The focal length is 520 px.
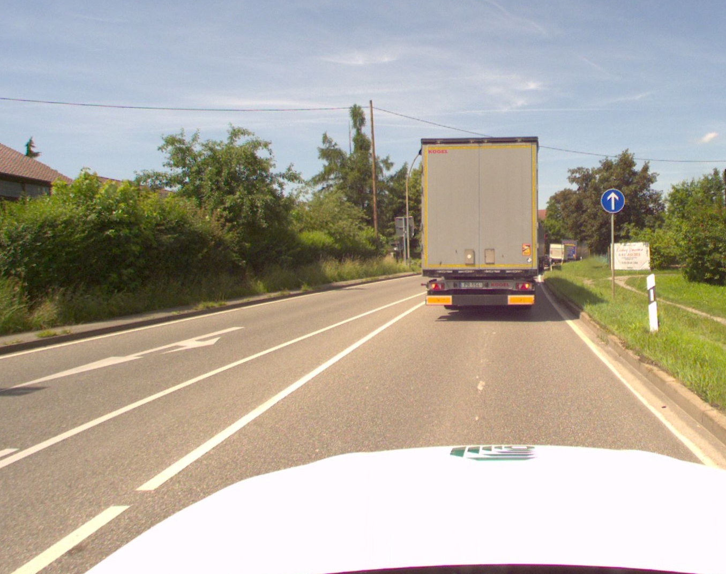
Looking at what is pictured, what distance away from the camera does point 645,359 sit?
593cm

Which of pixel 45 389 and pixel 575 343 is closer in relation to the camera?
pixel 45 389

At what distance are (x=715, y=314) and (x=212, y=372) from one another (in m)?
12.3

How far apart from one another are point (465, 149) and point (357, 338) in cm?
471

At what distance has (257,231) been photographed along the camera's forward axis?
2218cm

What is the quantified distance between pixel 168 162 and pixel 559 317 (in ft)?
50.7

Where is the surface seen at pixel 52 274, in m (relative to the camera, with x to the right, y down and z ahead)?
(-6.33, -0.33, 12.98)

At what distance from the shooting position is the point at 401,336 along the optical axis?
9.62 meters

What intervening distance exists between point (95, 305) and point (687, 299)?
16.3m

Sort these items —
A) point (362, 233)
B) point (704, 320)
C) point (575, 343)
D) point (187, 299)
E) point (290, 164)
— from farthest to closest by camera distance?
1. point (362, 233)
2. point (290, 164)
3. point (187, 299)
4. point (704, 320)
5. point (575, 343)

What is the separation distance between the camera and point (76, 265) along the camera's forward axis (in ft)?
44.4

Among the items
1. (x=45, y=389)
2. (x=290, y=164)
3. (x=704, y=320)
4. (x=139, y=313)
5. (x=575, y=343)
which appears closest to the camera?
(x=45, y=389)

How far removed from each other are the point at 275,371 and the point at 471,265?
5326 millimetres

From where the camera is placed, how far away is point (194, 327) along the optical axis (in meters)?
12.4

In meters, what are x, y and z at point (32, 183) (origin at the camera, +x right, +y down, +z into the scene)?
(-18.48, -6.15, 35.41)

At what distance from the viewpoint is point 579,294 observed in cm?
1433

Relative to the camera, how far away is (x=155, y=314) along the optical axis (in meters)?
14.0

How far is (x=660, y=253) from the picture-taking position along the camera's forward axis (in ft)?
95.2

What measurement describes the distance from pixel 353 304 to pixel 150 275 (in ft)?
17.8

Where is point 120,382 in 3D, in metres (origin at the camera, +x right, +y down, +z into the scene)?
(-2.74, 1.10, 7.14)

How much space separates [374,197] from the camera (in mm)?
42489

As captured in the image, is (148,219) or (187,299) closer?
(148,219)

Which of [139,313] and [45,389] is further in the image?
[139,313]
